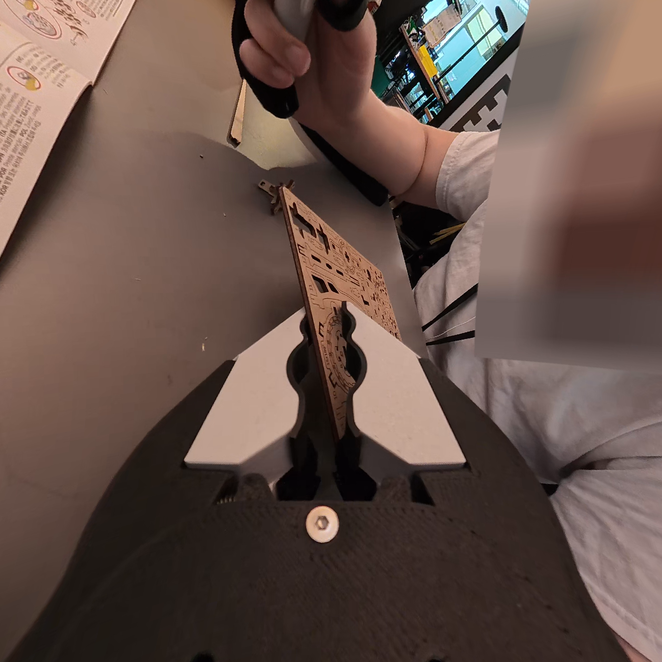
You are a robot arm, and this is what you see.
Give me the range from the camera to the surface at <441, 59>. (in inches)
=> 163.1 in.
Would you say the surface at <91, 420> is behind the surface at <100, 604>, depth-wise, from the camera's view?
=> Yep.
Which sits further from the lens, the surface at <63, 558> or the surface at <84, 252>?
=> The surface at <84, 252>.
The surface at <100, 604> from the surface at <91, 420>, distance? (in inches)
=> 3.0 in.
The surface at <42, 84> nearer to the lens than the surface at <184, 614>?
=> Nope.
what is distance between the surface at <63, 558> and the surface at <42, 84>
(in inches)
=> 6.8 in.
